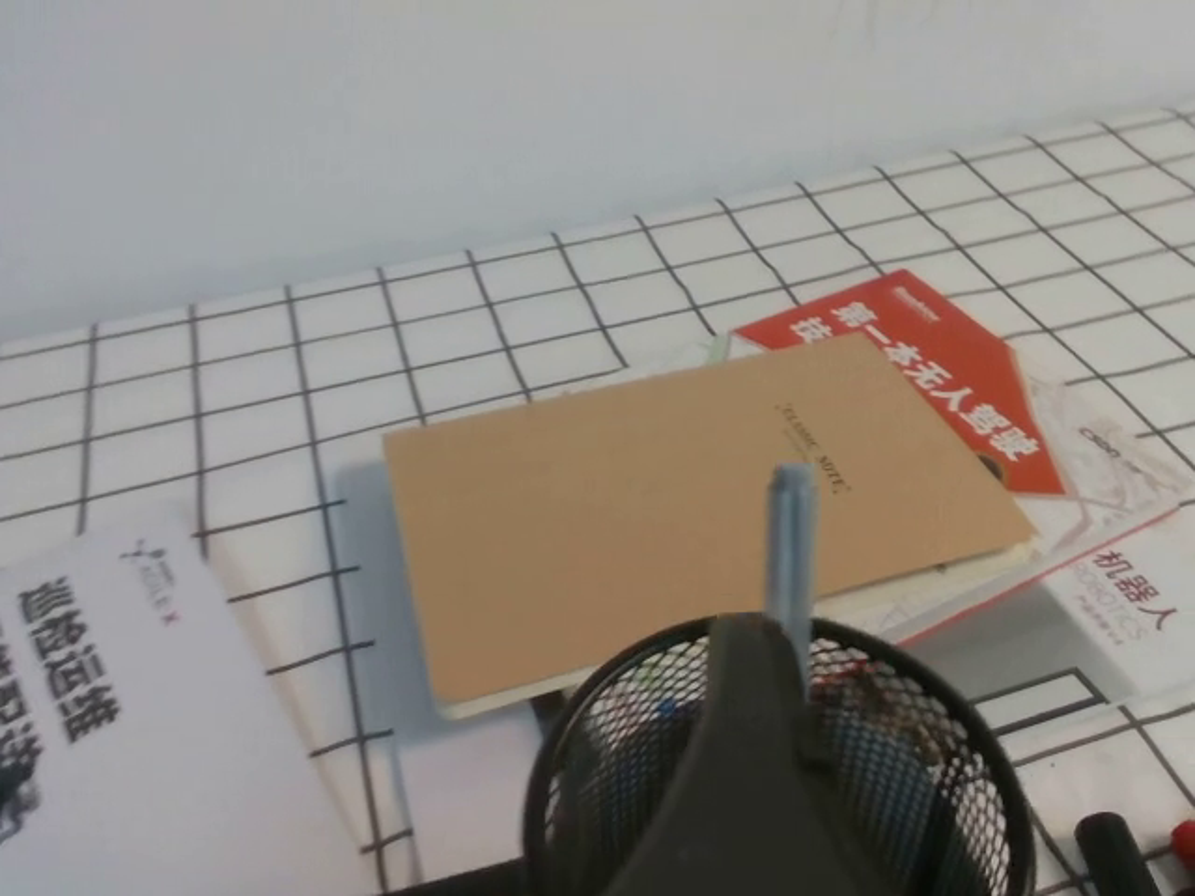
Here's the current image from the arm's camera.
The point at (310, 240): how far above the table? Its height is 22 mm.
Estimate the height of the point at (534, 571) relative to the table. It's 27 mm up.
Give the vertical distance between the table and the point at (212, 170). Its height is 69 mm.
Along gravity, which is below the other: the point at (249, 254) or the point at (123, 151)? The point at (249, 254) is lower.
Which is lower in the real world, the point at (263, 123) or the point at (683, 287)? The point at (683, 287) is lower.
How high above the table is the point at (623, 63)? Its height is 87 mm.
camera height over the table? The camera is at 313 mm.
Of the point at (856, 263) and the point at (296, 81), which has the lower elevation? It's the point at (856, 263).
